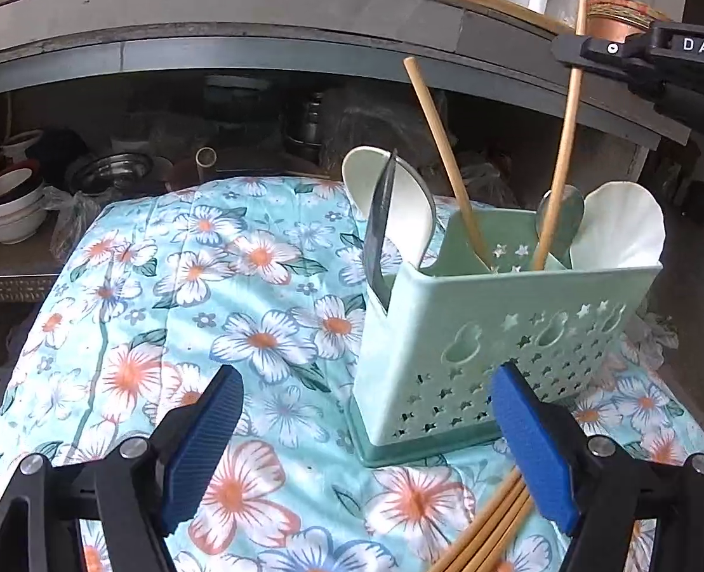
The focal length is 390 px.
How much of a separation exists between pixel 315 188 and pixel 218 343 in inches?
9.64

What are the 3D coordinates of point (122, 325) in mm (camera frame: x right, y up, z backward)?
(-177, -32, -263)

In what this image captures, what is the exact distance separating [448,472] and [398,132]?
49.5 cm

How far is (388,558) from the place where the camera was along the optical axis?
16.9 centimetres

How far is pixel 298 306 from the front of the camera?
0.313 metres

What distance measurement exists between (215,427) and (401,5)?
0.422 meters

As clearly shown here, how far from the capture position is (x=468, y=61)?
0.390 meters

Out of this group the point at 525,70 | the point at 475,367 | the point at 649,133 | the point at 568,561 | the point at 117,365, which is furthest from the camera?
the point at 649,133

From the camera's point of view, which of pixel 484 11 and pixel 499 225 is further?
pixel 484 11

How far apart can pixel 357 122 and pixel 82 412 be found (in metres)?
0.543

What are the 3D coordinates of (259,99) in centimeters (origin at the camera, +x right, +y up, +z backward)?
(-19.8, 39.0, -74.0)

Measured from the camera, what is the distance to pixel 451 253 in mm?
221

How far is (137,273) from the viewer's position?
1.030 feet

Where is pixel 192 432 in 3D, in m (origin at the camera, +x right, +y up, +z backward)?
(-0.038, -0.034, -0.082)

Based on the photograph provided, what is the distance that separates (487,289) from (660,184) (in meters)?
4.696

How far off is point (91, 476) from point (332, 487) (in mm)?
157

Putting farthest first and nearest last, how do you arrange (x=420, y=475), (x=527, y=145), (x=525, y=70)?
(x=527, y=145) → (x=525, y=70) → (x=420, y=475)

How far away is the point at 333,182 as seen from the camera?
1.539 feet

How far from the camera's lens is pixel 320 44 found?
36.1 cm

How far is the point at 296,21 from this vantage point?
12.75 inches

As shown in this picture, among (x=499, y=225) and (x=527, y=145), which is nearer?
(x=499, y=225)

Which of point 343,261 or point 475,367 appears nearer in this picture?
point 475,367

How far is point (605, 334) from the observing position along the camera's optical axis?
22.0 cm
